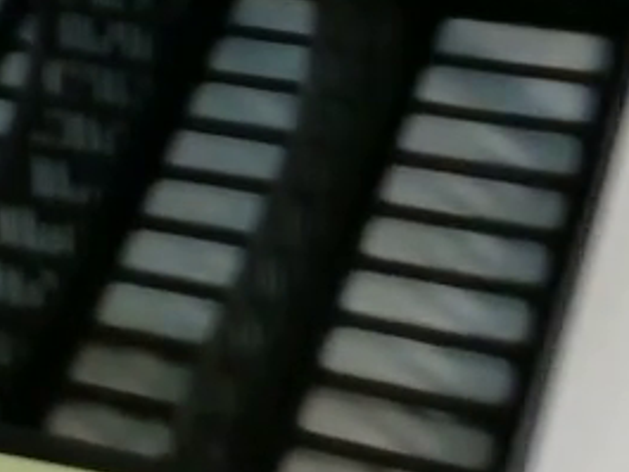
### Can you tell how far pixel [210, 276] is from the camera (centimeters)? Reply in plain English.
49.3 cm, roughly.

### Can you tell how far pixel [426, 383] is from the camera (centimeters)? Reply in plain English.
45.9 cm, roughly.

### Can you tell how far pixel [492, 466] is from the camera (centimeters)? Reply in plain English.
44.2 cm, roughly.

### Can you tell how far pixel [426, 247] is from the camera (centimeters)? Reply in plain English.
49.2 cm, roughly.

